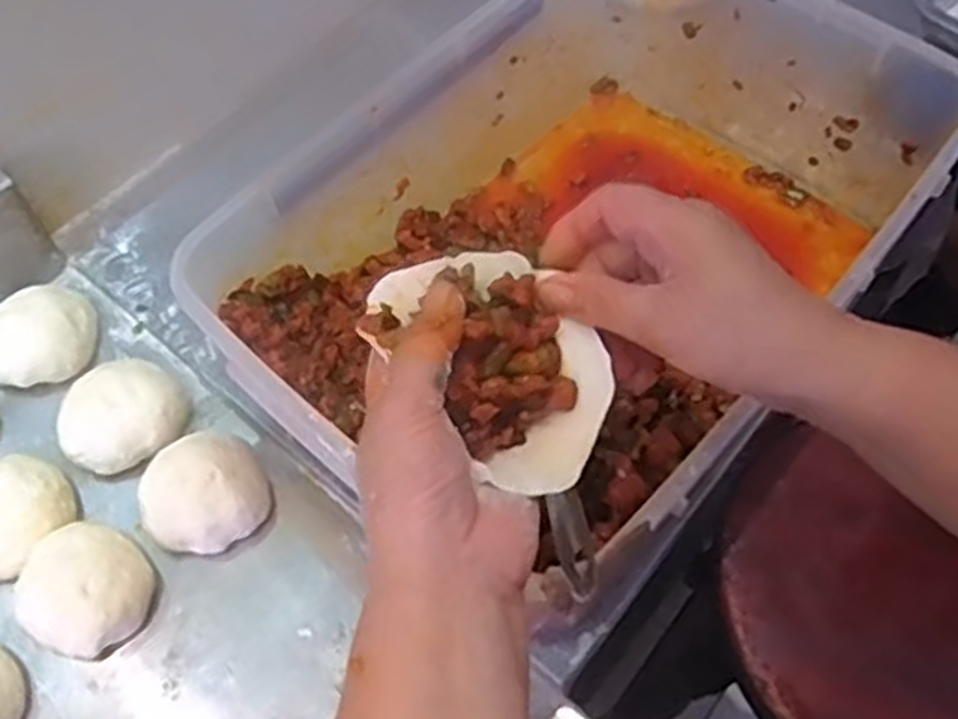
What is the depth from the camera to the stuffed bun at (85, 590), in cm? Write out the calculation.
Edges: (13, 590), (157, 590)
Real size across the view ≈ 8.3 cm
Size in pixels = 157 - 13 = 144 px
Focal length ≈ 910 px
Distance = focal length × real size / size in pixels = 910 × 8.3 / 144 = 52.5 cm
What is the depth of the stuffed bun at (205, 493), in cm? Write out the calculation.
Edges: (137, 493), (272, 493)
Real size across the view ≈ 8.2 cm
Size in pixels = 272 - 137 = 135 px
Distance = focal length × real size / size in pixels = 910 × 8.2 / 135 = 55.3 cm
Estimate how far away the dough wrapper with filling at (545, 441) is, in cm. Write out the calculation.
Edges: (421, 263), (572, 488)
Real size across the view ≈ 11.2 cm
Size in pixels = √((572 - 421)² + (488 - 263)²) = 271 px
Distance = focal length × real size / size in pixels = 910 × 11.2 / 271 = 37.6 cm
